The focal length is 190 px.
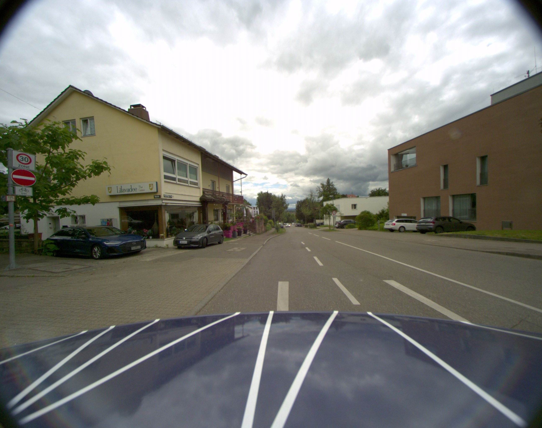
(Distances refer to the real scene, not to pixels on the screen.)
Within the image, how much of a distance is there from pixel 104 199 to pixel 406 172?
1215 inches

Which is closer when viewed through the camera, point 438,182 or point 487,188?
point 487,188

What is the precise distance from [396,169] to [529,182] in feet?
43.7

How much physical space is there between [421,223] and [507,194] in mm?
6487

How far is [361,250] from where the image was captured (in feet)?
32.9

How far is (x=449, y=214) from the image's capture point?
19651 mm

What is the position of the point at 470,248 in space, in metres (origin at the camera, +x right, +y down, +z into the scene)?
(9.85, 1.62, 9.45)

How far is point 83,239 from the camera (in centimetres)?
835

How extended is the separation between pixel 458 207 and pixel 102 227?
30.2 metres

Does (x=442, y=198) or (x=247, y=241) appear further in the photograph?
(x=442, y=198)

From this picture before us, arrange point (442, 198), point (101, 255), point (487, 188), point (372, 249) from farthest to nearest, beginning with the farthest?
point (442, 198)
point (487, 188)
point (372, 249)
point (101, 255)

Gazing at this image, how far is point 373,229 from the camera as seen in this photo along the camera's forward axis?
89.7 ft

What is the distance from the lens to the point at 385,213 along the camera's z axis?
42083 mm

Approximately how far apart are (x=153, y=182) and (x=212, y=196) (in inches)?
231

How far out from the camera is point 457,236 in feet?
41.8

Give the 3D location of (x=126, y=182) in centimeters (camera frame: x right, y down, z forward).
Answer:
(-880, -204, 1150)

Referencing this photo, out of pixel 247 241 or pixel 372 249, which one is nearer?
pixel 372 249

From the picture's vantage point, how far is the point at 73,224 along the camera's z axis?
12527 mm

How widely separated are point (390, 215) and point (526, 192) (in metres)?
13.4

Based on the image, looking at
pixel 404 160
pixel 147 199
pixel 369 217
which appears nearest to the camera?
pixel 147 199

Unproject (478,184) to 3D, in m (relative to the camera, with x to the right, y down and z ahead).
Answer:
(18.65, -2.83, 17.17)

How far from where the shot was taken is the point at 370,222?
90.7 feet

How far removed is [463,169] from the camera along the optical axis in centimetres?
1821
